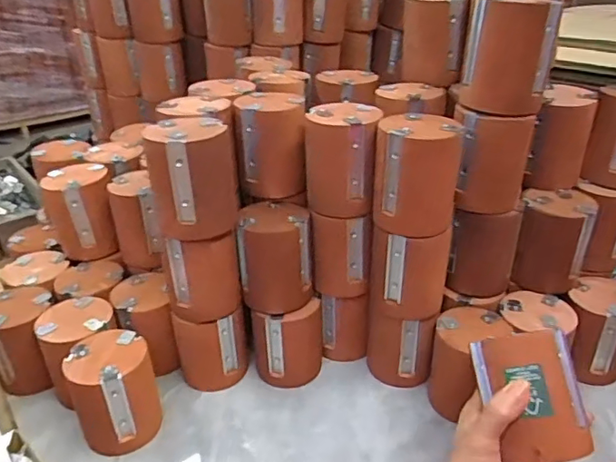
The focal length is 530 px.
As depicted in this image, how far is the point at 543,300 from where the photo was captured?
1.922 ft

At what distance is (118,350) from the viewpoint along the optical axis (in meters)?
0.53

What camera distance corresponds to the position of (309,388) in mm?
620

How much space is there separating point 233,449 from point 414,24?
508mm

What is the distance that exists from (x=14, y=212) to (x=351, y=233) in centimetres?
70.1

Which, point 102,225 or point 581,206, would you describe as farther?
point 102,225

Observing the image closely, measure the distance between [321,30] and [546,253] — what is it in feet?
1.72

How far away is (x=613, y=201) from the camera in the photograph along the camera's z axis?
579 mm

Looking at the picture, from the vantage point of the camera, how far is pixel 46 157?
2.416 ft

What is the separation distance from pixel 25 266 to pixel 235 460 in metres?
0.36

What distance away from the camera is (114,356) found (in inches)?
20.72

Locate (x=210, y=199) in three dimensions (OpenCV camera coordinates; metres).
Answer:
(-0.093, -0.030, 0.512)

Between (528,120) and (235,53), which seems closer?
(528,120)

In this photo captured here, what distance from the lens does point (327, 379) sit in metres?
0.63

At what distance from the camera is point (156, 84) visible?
947 millimetres

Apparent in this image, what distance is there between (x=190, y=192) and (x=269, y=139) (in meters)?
0.12

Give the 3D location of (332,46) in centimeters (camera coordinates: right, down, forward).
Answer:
(4.1, -31.0, 90.2)

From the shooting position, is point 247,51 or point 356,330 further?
point 247,51

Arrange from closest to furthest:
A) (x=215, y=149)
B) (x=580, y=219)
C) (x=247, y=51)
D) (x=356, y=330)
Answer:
(x=215, y=149), (x=580, y=219), (x=356, y=330), (x=247, y=51)

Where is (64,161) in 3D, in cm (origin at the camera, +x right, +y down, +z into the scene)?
(-32.7, -9.4, 72.5)

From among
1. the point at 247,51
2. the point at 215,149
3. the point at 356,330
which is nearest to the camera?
the point at 215,149

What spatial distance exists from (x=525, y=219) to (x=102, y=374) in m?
0.46

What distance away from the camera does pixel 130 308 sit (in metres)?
0.60
